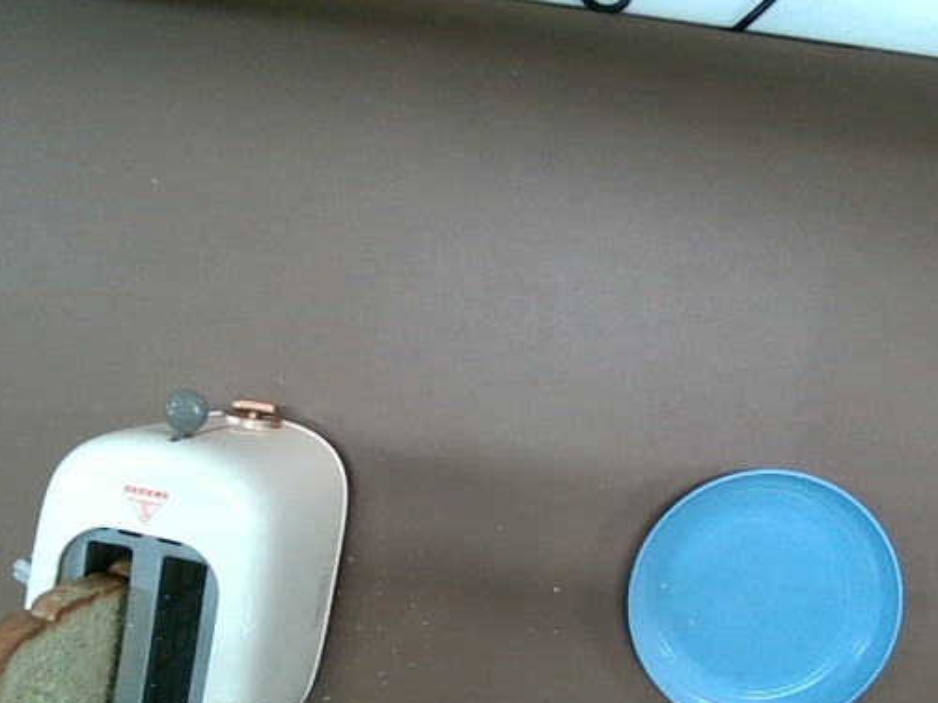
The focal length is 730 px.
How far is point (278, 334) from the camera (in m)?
0.530
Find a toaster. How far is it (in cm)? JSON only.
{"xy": [219, 502], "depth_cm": 37.8}
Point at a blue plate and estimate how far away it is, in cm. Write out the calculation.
Location: (767, 580)
Edge pixels: (629, 601), (901, 601)
Span in pixels = 901 - 629 = 272 px
Real span: about 19.7 cm
Distance from the camera = focal length * real span / span in pixels = 730 * 19.7 / 272 = 52.9 cm
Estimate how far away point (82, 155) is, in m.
0.518
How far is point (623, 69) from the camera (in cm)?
50.7
